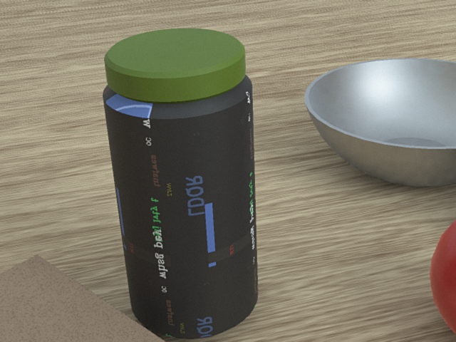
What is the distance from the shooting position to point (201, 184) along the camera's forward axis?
340 mm

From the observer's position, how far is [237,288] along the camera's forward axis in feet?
1.245

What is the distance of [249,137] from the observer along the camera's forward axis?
0.352 meters

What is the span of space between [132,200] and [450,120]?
32.7cm

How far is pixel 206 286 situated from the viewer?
1.207 feet

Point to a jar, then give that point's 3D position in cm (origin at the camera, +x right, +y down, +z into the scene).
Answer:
(184,178), at (-2.0, 0.3, 33.6)

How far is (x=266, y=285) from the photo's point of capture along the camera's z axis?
42.9 cm

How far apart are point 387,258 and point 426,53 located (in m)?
0.380

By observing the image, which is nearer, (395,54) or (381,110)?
(381,110)

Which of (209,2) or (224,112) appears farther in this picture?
(209,2)

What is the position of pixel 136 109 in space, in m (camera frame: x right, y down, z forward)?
(-0.041, -0.028, 0.327)

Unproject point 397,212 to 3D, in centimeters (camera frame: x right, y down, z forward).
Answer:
(11.5, 2.8, 49.3)

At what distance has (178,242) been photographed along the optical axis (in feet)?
1.160

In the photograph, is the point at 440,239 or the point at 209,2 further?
the point at 209,2

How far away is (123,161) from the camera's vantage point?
345 millimetres

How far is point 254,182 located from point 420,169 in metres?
0.153

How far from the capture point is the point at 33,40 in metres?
0.856

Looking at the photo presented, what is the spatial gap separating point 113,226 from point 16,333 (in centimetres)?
13.4
